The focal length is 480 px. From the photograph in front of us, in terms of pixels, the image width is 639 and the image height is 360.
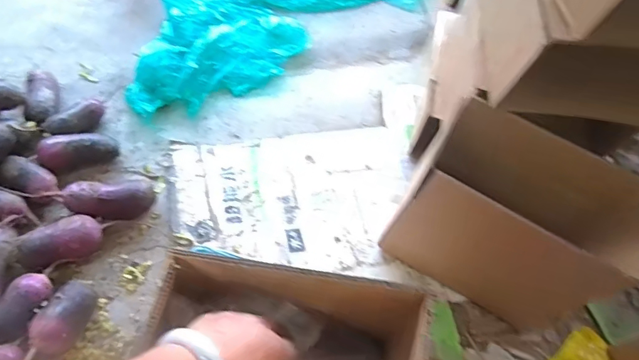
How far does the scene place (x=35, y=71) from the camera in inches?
33.04

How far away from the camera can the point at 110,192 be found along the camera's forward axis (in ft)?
2.444

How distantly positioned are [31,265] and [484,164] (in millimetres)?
753

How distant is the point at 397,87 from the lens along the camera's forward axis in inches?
40.90

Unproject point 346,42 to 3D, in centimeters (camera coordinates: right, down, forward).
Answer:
(5.8, -31.5, 110.5)

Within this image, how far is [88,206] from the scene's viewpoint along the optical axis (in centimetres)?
73.0

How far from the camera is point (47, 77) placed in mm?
843

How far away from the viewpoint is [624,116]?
70.8cm

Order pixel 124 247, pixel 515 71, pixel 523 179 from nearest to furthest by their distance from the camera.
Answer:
pixel 515 71 < pixel 124 247 < pixel 523 179

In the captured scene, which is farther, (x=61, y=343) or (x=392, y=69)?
(x=392, y=69)

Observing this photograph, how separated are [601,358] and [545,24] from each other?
54.3cm

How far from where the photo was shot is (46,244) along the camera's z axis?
68.0 cm

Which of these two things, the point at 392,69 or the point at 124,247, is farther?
the point at 392,69

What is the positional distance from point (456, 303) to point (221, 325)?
54.0 cm

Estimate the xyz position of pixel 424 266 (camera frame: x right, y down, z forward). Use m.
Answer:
(0.167, 0.140, 0.832)

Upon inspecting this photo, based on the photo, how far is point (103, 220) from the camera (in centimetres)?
74.2

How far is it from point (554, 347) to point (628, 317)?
14.2cm

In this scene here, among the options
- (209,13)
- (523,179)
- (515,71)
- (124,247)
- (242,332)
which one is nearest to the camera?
(242,332)

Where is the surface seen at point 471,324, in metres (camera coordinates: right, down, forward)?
(0.234, 0.225, 0.820)

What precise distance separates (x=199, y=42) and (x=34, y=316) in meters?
0.577

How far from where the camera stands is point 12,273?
672mm

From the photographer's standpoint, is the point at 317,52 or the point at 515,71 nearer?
the point at 515,71

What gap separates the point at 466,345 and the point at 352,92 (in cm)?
51.1
